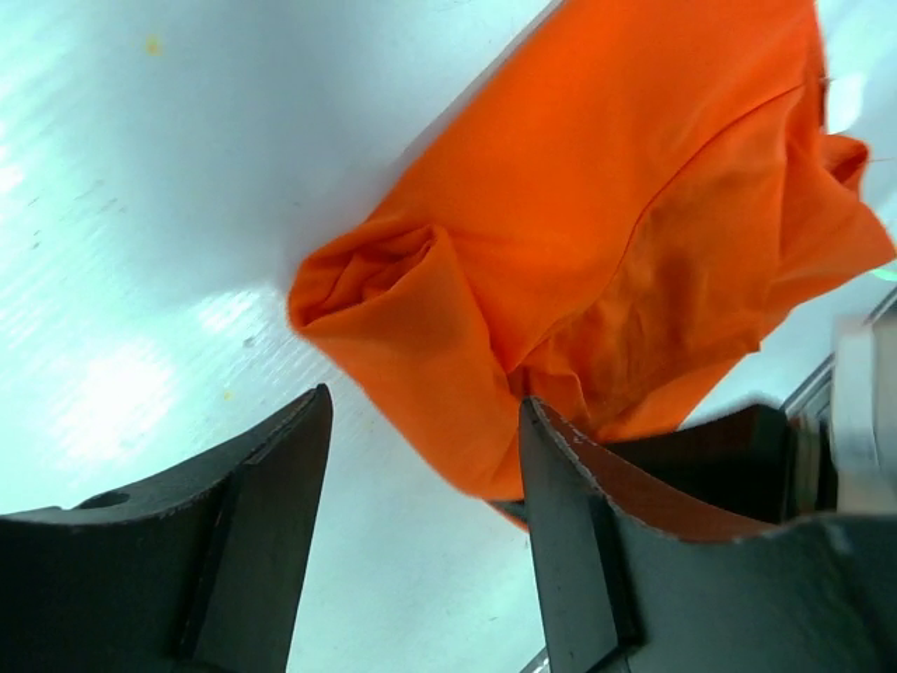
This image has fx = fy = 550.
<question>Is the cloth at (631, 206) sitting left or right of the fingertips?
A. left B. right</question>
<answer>B</answer>
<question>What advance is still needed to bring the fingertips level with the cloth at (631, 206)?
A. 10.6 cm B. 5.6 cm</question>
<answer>A</answer>
